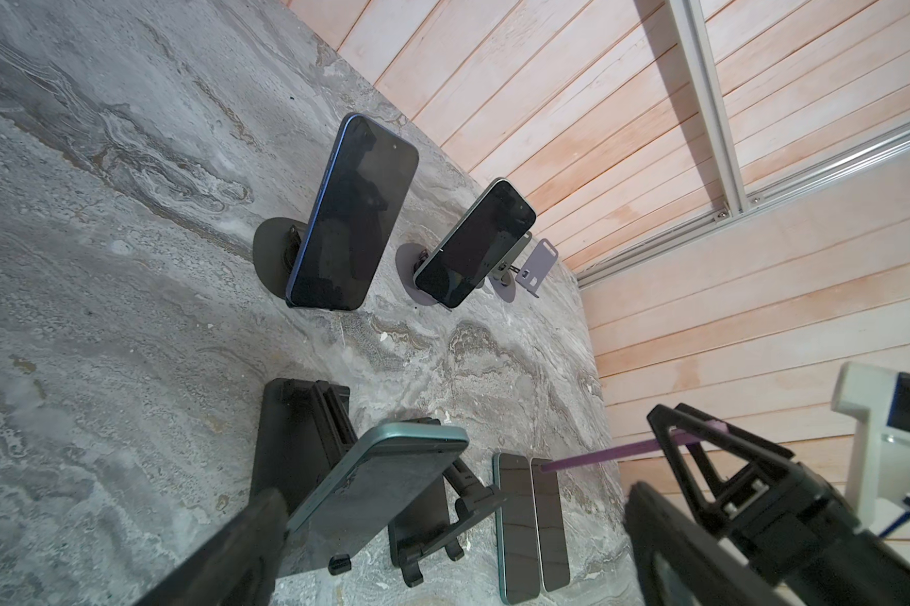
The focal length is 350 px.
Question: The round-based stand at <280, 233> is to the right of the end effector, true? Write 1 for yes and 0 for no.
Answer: 0

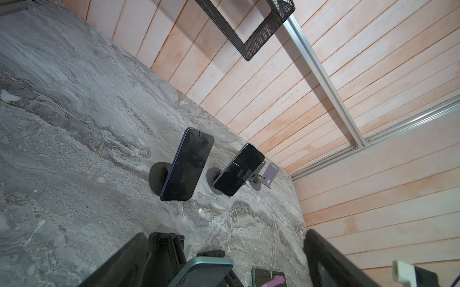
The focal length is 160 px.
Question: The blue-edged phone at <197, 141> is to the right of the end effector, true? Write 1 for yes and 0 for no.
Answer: 0

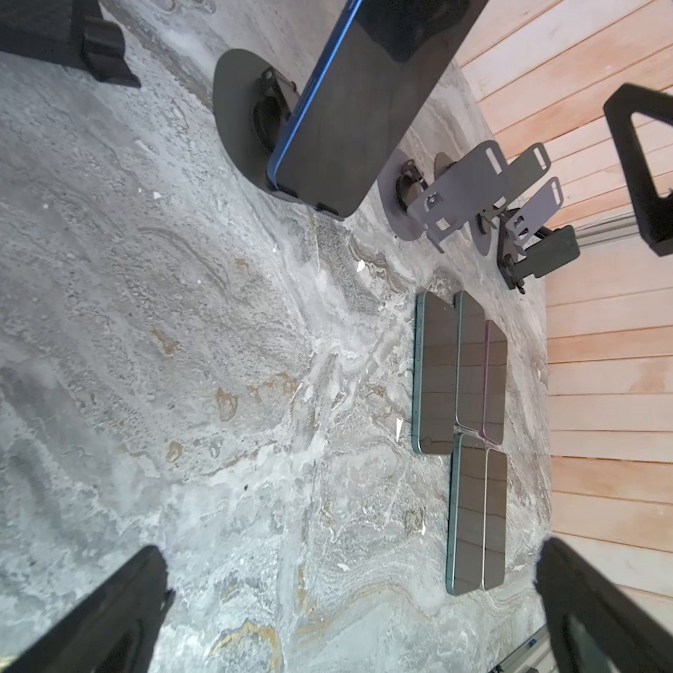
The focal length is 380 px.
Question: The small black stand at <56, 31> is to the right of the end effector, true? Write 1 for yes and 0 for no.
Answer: 0

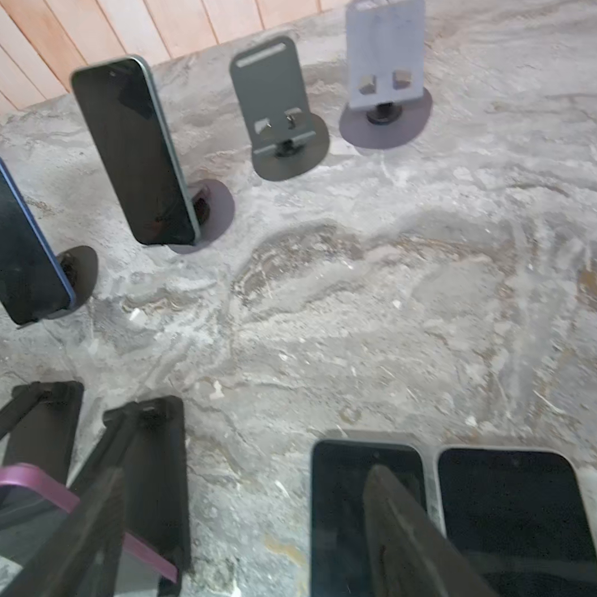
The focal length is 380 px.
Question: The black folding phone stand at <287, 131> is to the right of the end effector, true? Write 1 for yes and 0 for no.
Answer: 1

